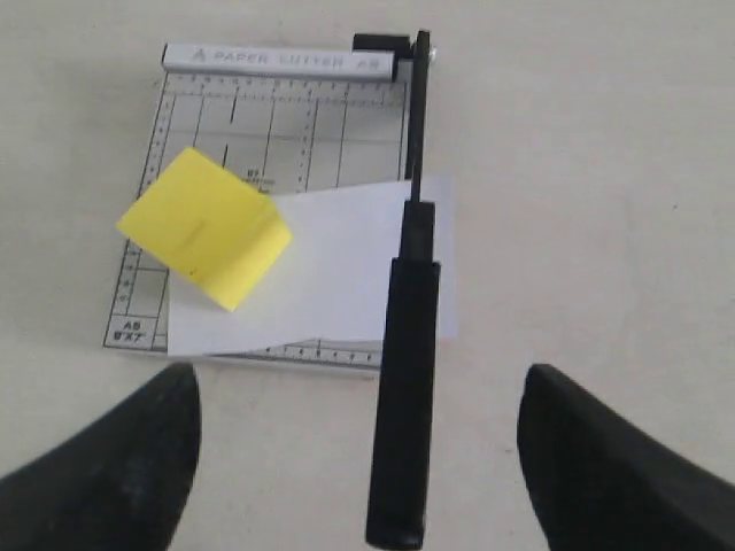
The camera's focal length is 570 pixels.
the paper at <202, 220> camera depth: 29.8 centimeters
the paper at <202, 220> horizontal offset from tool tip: left by 8.2 centimeters
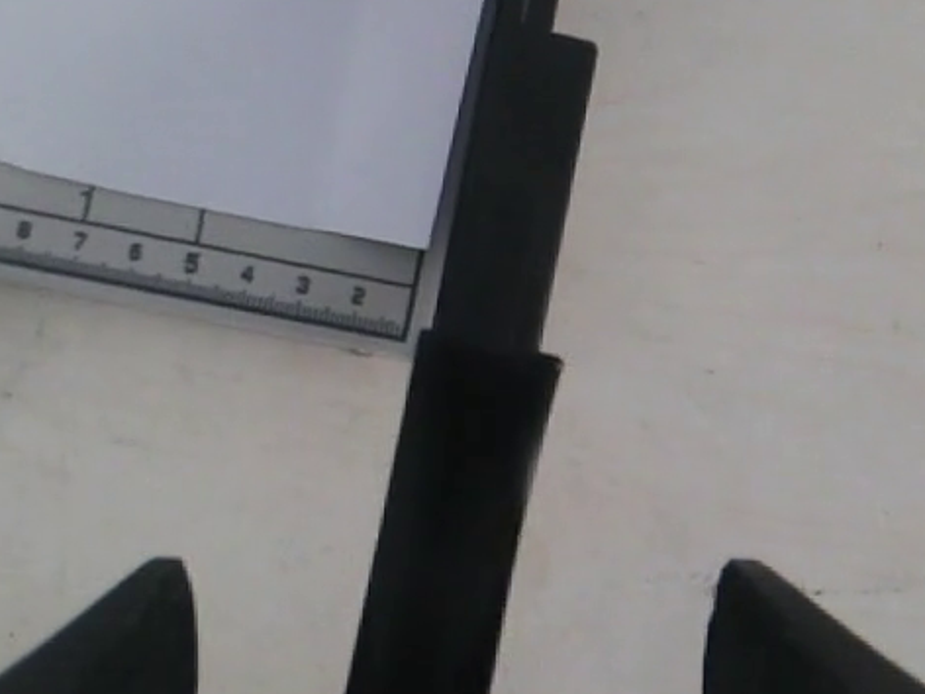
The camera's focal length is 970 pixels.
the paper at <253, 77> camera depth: 17.3 centimeters
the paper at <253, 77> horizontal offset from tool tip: left by 3.5 centimeters
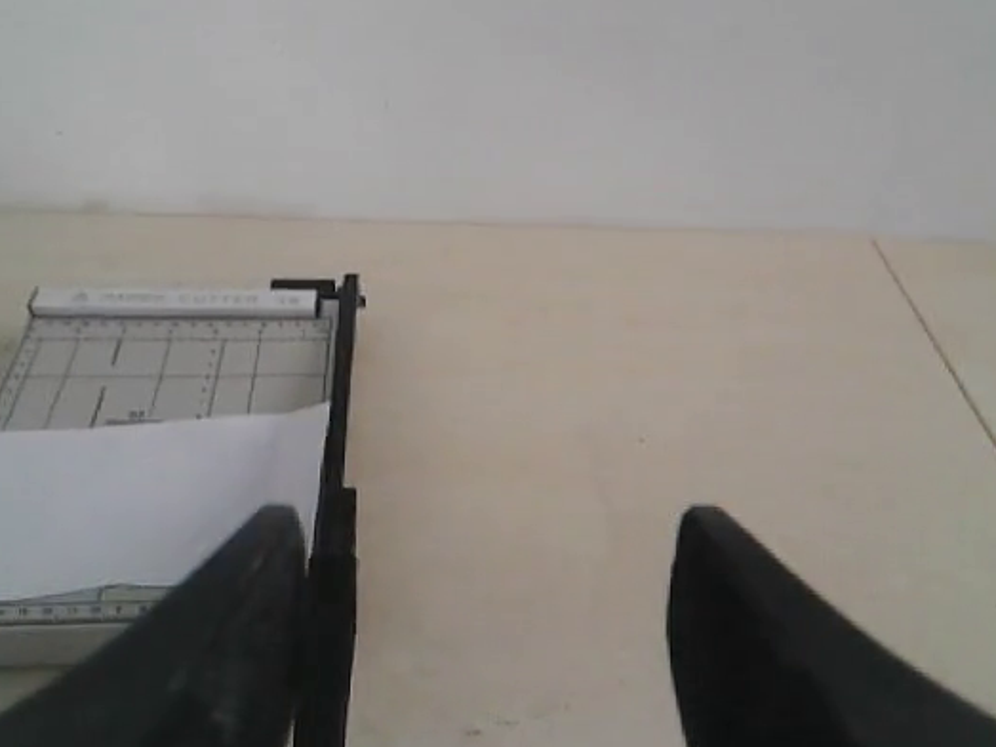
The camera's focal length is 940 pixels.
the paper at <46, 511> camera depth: 45.0 centimeters
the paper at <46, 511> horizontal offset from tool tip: left by 20.7 centimeters
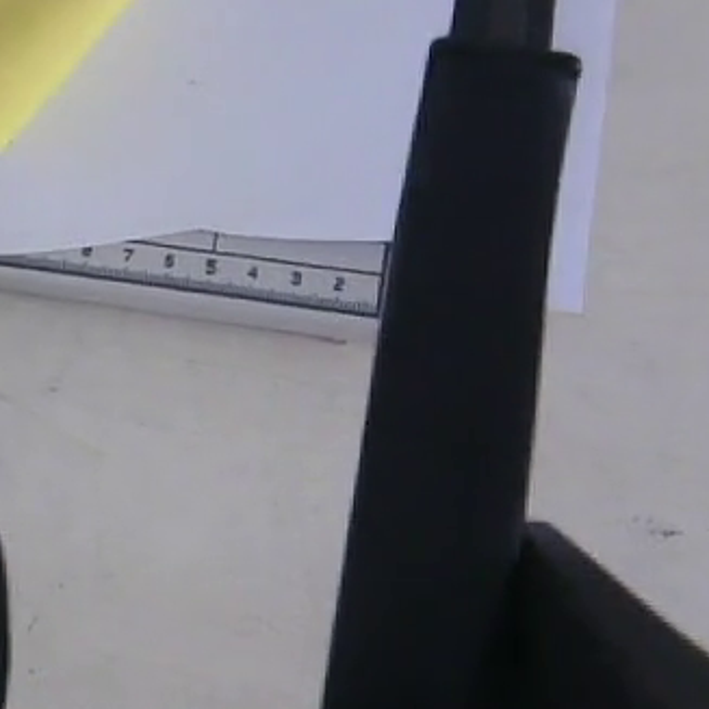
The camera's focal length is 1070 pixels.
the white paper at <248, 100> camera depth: 25.2 centimeters
